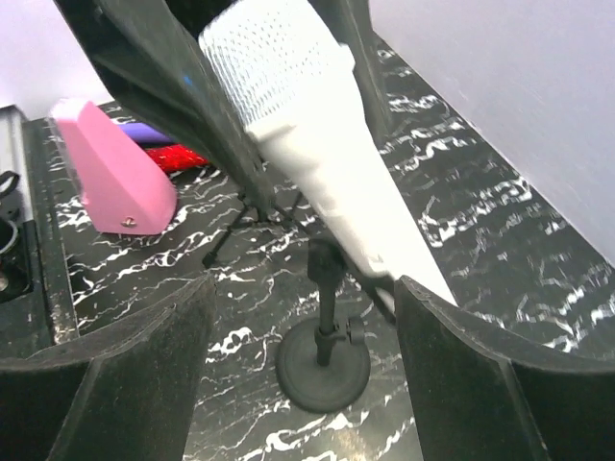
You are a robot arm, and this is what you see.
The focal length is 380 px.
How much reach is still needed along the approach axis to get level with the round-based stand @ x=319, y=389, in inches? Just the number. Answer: 2.7
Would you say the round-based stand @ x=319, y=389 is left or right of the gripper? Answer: right
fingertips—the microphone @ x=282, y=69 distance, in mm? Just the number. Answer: 78
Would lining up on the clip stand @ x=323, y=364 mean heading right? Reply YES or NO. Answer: YES.
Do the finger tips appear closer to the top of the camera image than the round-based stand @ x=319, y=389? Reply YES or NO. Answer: YES.
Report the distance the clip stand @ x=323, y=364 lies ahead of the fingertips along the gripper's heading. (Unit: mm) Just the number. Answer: 94
